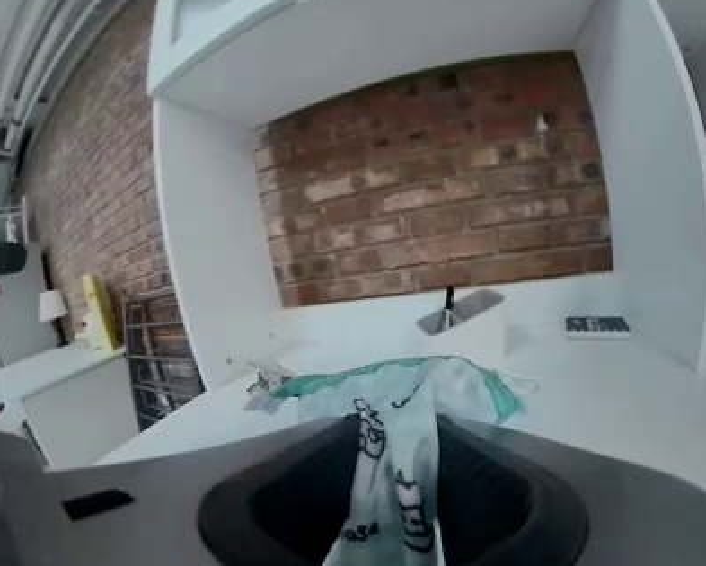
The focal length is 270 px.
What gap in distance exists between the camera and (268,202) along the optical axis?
67.4 cm

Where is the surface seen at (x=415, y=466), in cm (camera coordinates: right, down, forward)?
(2.1, 6.6, 8.4)

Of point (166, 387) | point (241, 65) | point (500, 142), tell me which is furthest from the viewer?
point (166, 387)

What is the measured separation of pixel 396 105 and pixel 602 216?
49.3cm

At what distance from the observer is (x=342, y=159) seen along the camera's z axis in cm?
58.2

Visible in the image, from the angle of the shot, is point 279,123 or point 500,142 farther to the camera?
point 279,123

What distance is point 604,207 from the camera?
0.394m

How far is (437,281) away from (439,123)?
33.4 centimetres

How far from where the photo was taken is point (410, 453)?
8.5 centimetres

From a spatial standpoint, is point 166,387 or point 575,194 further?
point 166,387

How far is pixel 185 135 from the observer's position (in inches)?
16.72

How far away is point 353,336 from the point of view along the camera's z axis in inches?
21.66

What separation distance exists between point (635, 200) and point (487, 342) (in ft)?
1.001

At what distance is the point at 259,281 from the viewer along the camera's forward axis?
580mm

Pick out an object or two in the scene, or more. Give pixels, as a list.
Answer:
- pouch (390, 512)

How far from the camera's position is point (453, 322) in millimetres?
368

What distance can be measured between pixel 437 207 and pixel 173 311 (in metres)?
0.938

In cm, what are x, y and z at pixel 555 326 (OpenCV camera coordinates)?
(33.9, 7.3, 37.5)
